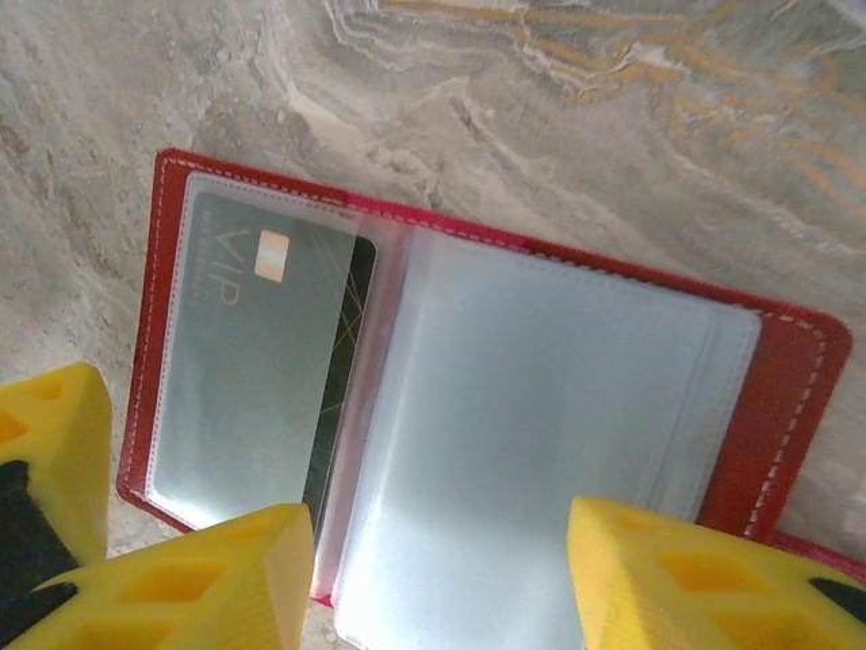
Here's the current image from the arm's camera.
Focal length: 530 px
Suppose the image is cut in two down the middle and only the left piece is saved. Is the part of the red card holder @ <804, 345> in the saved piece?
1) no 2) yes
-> 1
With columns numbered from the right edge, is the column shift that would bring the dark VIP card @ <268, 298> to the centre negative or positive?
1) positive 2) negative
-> 2
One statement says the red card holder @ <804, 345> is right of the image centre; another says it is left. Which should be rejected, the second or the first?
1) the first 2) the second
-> 2
